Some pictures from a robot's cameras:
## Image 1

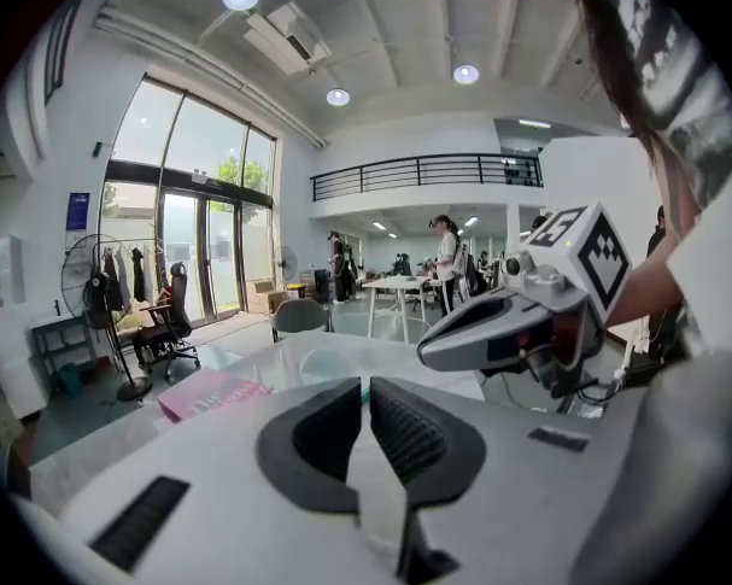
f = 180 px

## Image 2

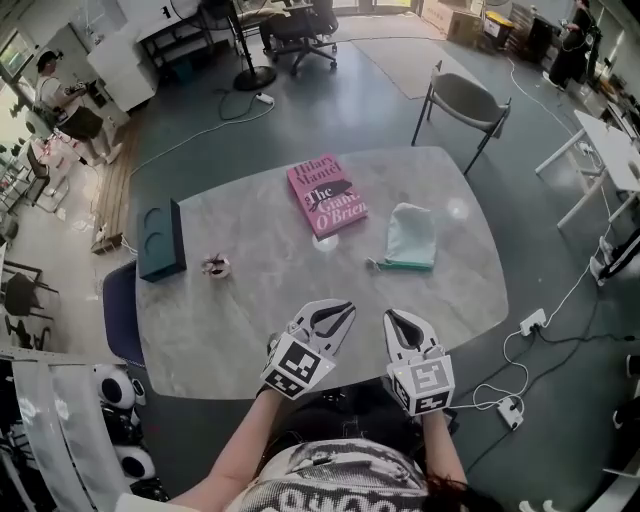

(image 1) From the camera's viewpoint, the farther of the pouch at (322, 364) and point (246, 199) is point (246, 199).
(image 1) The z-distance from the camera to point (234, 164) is 2.8 metres.
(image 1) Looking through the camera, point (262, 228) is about 3.8 metres away.
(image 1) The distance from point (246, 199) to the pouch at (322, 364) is 4.3 metres.
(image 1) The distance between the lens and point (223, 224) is 2.9 metres.
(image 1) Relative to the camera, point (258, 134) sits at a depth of 3.1 metres.
